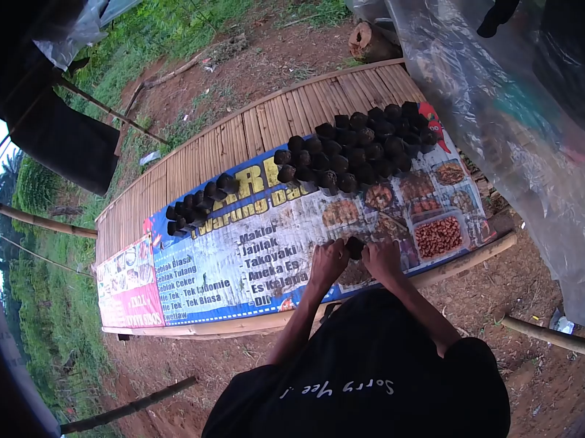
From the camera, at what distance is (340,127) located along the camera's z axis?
673 millimetres

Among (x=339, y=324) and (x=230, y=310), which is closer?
(x=339, y=324)

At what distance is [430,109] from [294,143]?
0.528 metres

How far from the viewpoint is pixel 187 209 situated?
2.730 feet

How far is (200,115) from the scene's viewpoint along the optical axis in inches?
101.28

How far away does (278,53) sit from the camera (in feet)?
8.027

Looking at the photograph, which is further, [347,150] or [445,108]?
[445,108]

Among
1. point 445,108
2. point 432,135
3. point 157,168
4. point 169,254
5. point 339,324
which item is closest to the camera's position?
point 339,324

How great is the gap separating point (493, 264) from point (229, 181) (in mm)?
1679

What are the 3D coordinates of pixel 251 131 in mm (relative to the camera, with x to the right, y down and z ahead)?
(-177, -362, 878)

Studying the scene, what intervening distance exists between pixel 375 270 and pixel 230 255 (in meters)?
0.526

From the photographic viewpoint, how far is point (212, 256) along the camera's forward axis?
2.711 feet

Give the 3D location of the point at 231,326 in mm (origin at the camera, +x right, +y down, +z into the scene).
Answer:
(-239, 399, 756)

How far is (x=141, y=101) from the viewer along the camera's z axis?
431.3 cm

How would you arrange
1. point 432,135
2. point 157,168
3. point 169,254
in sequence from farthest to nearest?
point 157,168, point 169,254, point 432,135

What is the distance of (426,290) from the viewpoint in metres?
1.192

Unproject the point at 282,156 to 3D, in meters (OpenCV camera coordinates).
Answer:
(-0.035, -0.206, 0.721)

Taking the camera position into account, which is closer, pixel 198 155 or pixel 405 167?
pixel 405 167

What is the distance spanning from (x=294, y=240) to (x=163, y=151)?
2778mm

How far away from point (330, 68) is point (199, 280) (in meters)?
2.249

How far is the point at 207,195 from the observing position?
80.7 centimetres

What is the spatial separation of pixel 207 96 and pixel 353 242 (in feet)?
10.124

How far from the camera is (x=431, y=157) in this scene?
0.620 meters
